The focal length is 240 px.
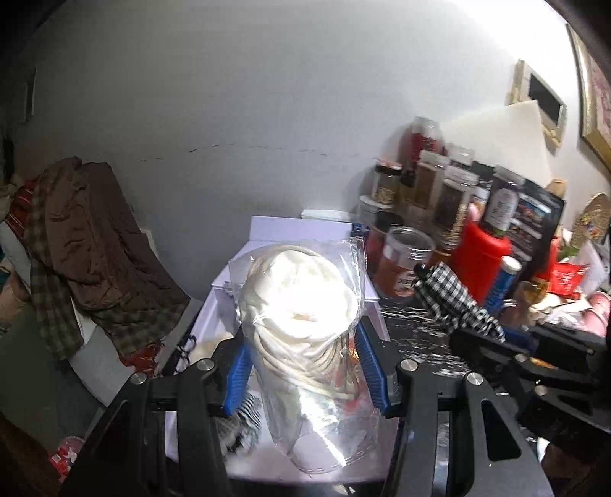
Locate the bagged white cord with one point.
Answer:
(294, 306)

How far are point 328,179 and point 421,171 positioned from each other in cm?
22.4

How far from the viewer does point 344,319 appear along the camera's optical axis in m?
0.109

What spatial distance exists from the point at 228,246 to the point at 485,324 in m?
0.658

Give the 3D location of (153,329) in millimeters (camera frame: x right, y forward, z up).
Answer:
(-450, 571, -210)

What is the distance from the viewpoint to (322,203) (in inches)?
21.99

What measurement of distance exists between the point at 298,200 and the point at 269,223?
10.8 cm

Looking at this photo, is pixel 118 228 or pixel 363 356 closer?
pixel 363 356

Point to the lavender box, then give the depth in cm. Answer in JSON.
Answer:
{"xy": [267, 229], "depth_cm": 50.6}

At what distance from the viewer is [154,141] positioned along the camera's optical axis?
0.515 metres

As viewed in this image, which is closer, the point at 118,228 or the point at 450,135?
the point at 450,135

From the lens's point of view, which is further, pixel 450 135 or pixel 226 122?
pixel 226 122

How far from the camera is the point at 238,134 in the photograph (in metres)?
0.492

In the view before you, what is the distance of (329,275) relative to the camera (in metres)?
0.124

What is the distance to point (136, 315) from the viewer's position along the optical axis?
56.7 centimetres

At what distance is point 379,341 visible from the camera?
0.094 meters

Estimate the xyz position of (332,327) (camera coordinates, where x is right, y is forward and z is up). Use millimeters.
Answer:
(13, 104, -31)

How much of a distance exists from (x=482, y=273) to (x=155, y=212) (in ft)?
2.874

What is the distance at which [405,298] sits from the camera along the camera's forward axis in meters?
0.376
